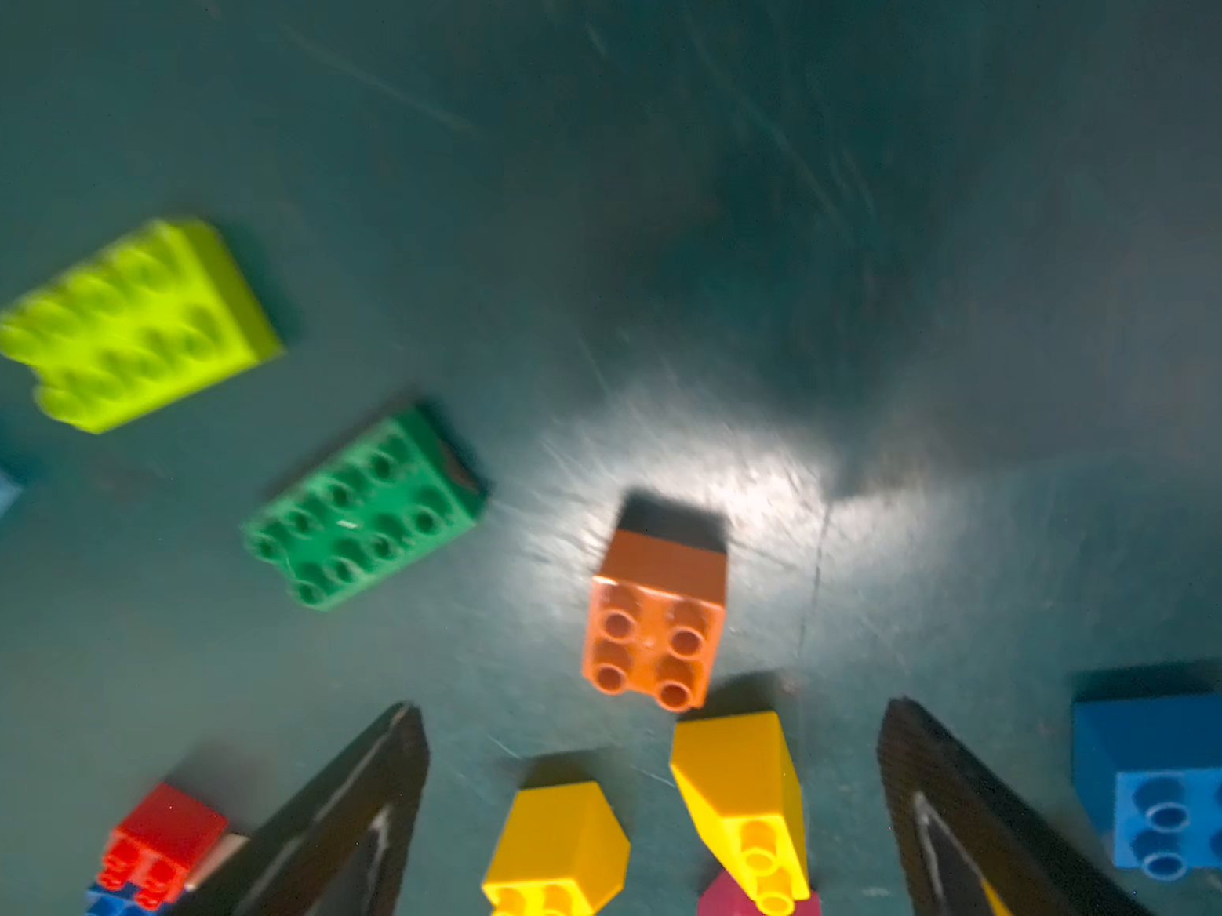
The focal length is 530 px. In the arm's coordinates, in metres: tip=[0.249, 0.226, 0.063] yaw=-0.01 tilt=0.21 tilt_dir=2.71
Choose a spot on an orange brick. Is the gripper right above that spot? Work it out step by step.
Orange brick: pixel (654, 627)
Where the gripper would land: (669, 606)
Offset right in the picture ≈ -0.004 m
Offset up in the picture ≈ -0.007 m
Picture right, in the arm's axes = (cos(yaw), sin(yaw)) = (cos(-0.01), sin(-0.01)) = (1.000, -0.010)
Picture up, in the arm's axes = (-sin(yaw), cos(yaw)) = (0.010, 1.000)
Move = offset right · picture right + offset up · picture up = -0.004 · (1.000, -0.010) + (-0.007) · (0.010, 1.000) = (-0.004, -0.007) m
Goal = tip + move = (0.249, 0.226) + (-0.004, -0.007) = (0.245, 0.219) m
Length of the move = √((-0.004)² + (-0.007)²) = 0.008 m
Lined up (within 0.02 m)? 0.008 < 0.02, so yes
